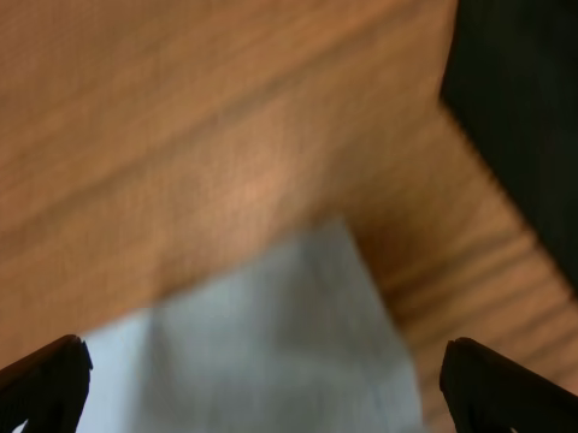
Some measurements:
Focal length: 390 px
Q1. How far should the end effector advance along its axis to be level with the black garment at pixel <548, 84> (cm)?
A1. 6.3 cm

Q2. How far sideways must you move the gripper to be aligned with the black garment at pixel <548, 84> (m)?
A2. Right by 0.093 m

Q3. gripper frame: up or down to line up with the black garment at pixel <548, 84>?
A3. Up

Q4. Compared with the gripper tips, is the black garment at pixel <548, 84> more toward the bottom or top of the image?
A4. Top

